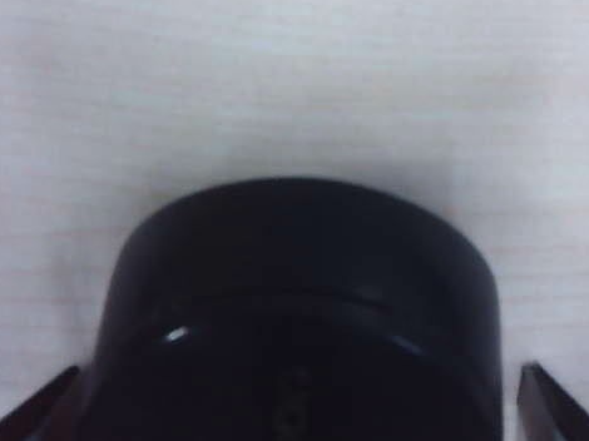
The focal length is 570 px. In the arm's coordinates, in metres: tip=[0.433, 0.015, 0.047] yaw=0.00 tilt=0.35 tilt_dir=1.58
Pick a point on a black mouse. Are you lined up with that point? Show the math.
Black mouse: pixel (302, 317)
Where the gripper would land: (312, 343)
Gap right in the image ≈ 0.002 m
Gap up in the image ≈ 0.022 m
Image right, in the arm's axes = (cos(yaw), sin(yaw)) = (cos(0.00), sin(0.00)) = (1.000, 0.000)
Image up, in the arm's axes = (-sin(yaw), cos(yaw)) = (0.000, 1.000)
Move = gap right * image right + gap up * image up = 0.002 * (1.000, 0.000) + 0.022 * (0.000, 1.000) = (0.002, 0.022) m
New position = tip + move = (0.433, 0.015) + (0.002, 0.022) = (0.435, 0.037) m
Distance to move = sqrt(0.002^2 + 0.022^2) = 0.022 m
Lined up (within 0.02 m)? 0.022 >= 0.02, so no
